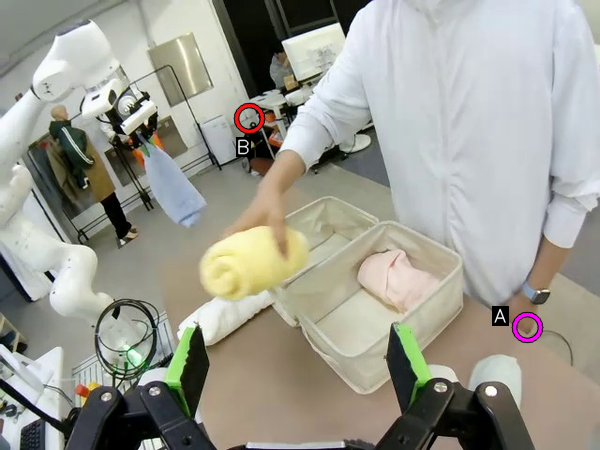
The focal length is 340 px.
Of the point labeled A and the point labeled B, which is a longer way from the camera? The point labeled B
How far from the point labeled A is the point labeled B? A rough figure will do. 452 centimetres
